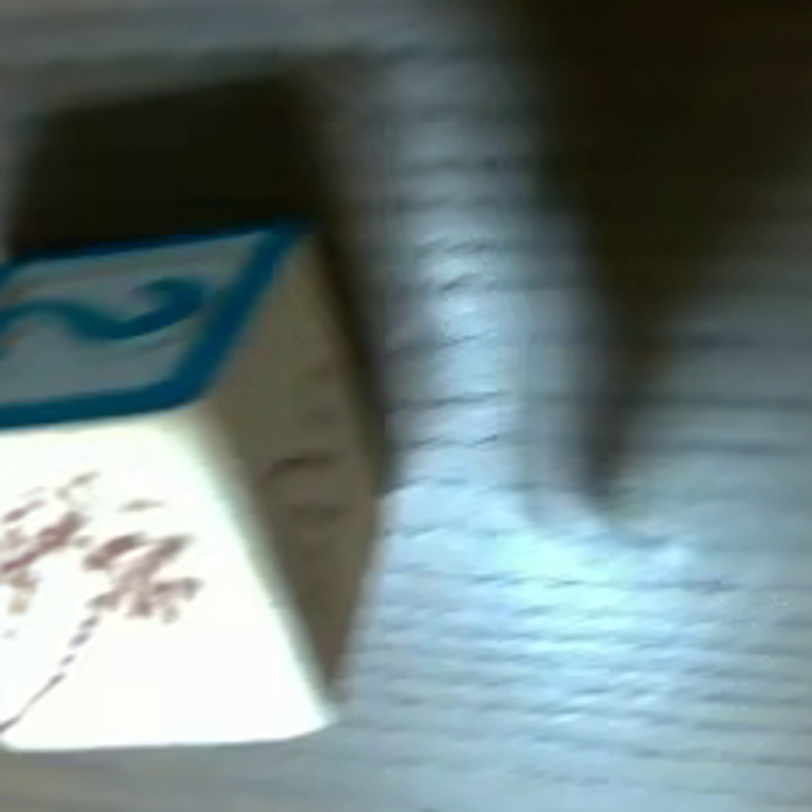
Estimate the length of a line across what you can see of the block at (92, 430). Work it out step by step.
Physical size ≈ 4.0 cm
Endpoints: (68, 257), (135, 742)
Size in pixels = √((135 − 68)² + (742 − 257)²) = 490 px
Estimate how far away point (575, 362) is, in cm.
9.9
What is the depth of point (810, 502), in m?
0.10
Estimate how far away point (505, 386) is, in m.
0.10
